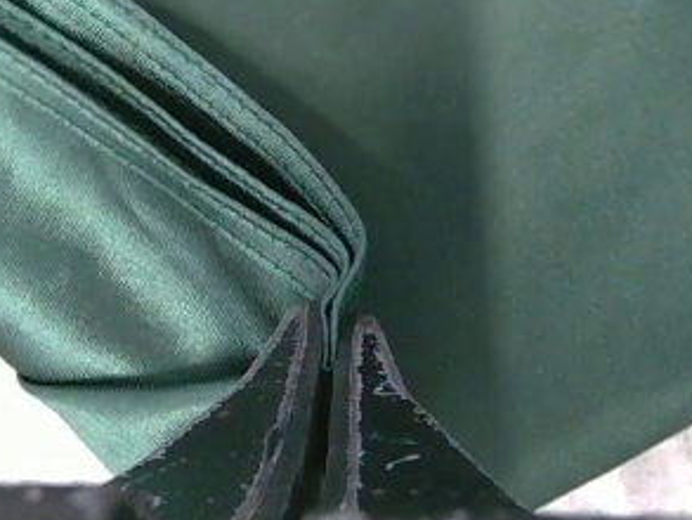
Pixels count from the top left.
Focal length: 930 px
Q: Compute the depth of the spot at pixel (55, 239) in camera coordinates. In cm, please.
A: 17.4
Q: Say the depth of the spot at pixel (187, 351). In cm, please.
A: 17.3
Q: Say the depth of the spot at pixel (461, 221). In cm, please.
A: 16.5
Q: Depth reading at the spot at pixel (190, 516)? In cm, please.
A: 7.3
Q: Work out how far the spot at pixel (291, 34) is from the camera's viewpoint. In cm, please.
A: 16.3
